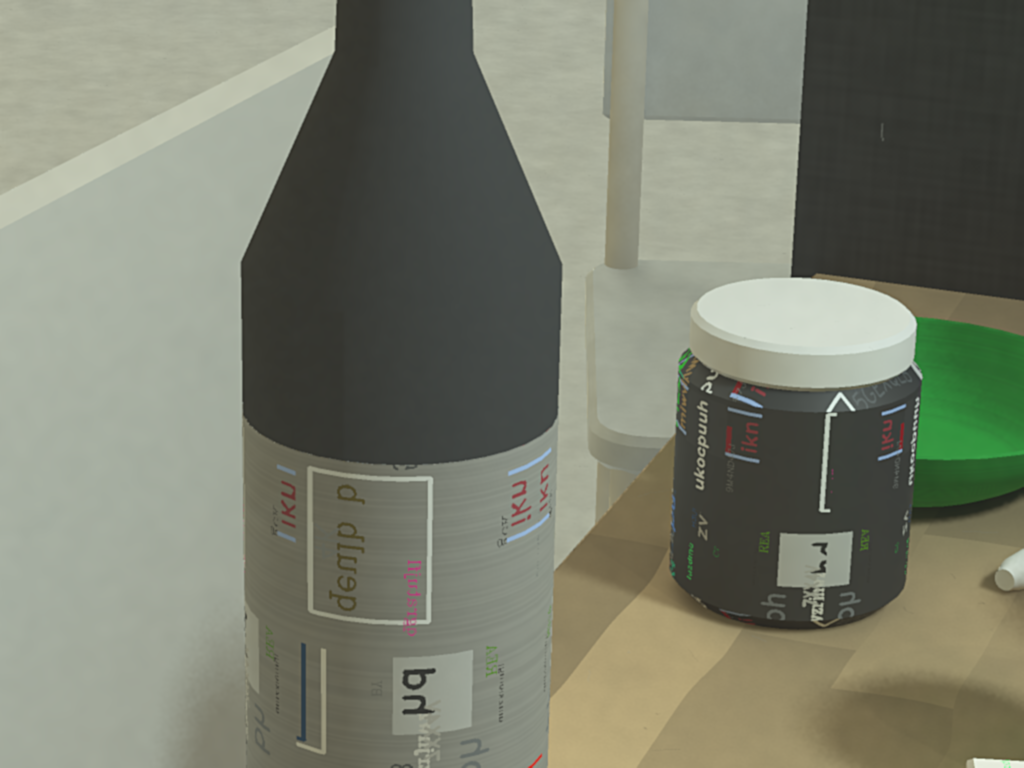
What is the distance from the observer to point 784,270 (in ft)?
7.54

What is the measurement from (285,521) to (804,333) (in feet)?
0.92

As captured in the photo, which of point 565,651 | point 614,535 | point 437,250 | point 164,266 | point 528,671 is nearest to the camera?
point 437,250

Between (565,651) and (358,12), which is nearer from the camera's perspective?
(358,12)

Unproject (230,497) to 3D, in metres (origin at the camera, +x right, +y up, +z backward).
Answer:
(-0.115, -0.047, -1.128)

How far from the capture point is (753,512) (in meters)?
0.88

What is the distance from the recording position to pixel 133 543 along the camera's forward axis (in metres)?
1.05

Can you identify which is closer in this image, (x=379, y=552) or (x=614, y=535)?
(x=379, y=552)

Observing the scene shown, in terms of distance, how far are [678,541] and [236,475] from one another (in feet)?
0.90

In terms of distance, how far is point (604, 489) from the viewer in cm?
236.1

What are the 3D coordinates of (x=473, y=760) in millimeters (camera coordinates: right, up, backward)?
(-9, -90, -659)

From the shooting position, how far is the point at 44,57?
15.877 feet

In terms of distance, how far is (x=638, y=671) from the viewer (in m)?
0.87

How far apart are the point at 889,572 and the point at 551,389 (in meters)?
0.28

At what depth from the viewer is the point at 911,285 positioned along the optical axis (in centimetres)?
123.9

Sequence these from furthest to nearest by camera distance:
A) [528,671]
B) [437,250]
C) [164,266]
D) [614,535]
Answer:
[164,266], [614,535], [528,671], [437,250]

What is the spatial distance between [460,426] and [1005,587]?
0.35 meters

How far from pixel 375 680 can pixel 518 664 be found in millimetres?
36

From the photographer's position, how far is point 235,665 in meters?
1.16

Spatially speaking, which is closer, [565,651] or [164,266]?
[565,651]

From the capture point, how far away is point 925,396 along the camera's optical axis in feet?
3.53

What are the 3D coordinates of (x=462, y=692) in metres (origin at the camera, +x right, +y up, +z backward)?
(-0.012, -0.073, -0.651)
